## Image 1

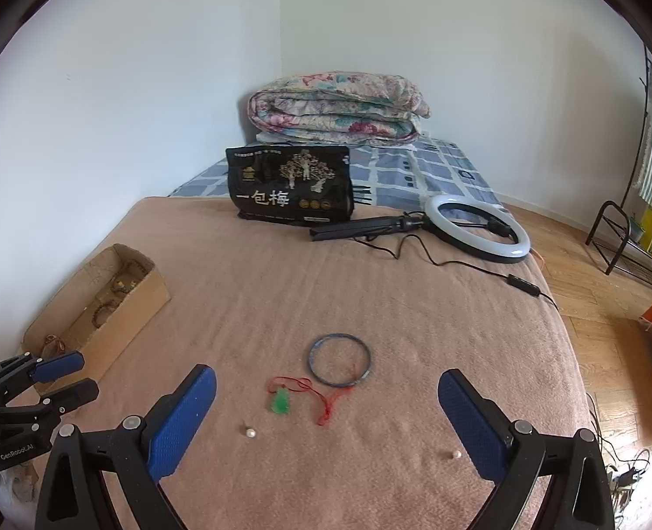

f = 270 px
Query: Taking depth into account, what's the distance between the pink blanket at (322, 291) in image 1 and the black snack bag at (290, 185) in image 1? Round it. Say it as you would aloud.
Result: twenty-one centimetres
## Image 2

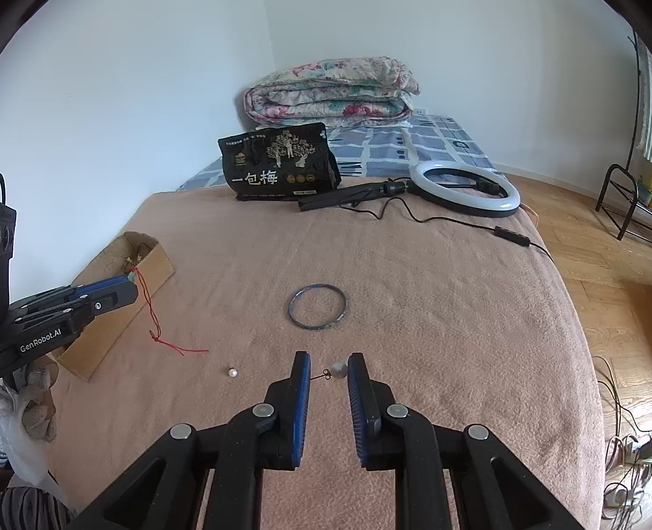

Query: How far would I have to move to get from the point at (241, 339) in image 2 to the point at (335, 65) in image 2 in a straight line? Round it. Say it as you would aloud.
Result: one hundred eight centimetres
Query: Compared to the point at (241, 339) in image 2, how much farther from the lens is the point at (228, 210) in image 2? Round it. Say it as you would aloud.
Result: twenty-five centimetres
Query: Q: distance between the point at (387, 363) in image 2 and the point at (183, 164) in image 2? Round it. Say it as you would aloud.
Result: ninety-two centimetres
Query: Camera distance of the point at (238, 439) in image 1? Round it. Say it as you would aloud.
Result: twenty-one centimetres
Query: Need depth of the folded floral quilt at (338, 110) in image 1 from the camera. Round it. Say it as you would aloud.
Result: ninety-seven centimetres
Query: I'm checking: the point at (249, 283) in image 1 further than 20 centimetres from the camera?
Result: yes
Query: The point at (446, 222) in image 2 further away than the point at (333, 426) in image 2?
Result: yes
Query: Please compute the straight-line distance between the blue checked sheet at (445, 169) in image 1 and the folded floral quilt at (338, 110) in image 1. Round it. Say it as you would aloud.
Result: forty-eight centimetres
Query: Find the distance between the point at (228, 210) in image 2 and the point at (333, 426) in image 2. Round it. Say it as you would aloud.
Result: forty-eight centimetres
